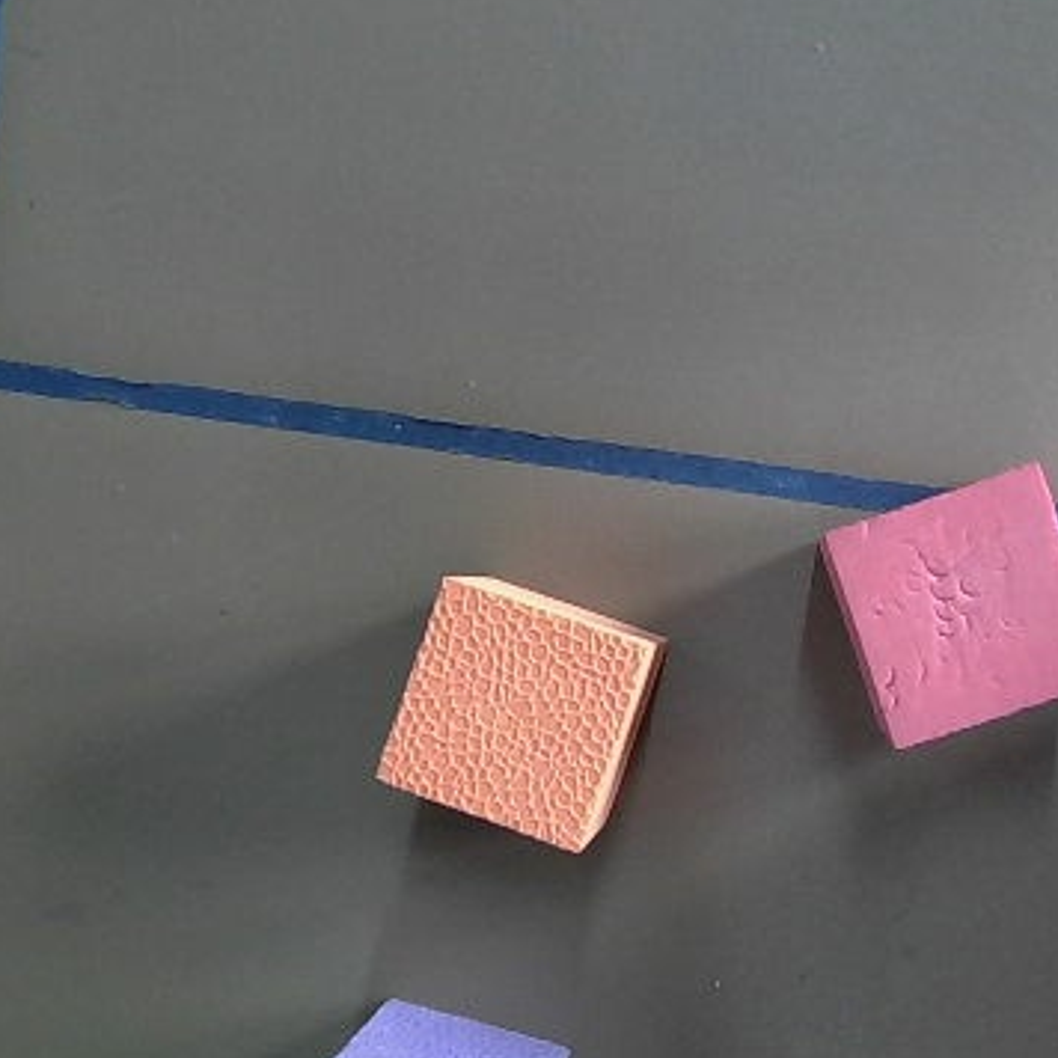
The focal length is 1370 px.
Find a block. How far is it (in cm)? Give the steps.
Location: (961, 598)
Edges: (928, 500), (1000, 715)
Apparent size = √((1000 - 928)² + (715 - 500)²) = 227 px
Physical size ≈ 6.0 cm
Distance = focal length · physical size / apparent size = 1370 · 6.0 / 227 = 36.2 cm
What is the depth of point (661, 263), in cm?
43.2
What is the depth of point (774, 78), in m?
0.43
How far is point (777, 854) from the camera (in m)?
0.42
